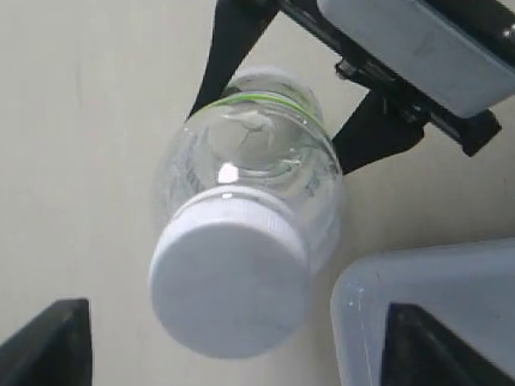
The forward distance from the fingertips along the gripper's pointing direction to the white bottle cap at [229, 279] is 0.9 inches.
